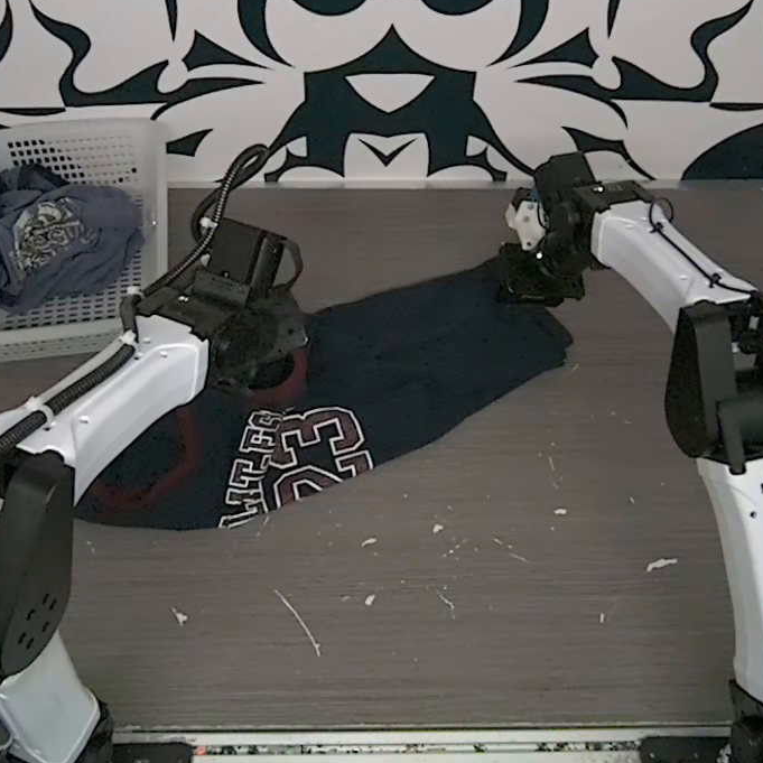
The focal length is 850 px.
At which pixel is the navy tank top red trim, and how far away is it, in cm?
(270, 437), 92.2 cm
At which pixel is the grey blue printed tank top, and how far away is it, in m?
(29, 238), 1.071 m
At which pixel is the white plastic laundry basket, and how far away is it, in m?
(129, 158), 1.202 m
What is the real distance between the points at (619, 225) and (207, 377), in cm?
40.7
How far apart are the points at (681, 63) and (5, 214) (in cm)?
90.4
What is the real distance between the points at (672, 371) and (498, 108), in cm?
58.0
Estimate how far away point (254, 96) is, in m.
1.162
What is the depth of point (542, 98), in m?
1.171
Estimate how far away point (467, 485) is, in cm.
96.0
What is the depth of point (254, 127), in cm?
120.0
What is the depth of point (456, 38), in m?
1.102
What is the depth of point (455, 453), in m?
0.987
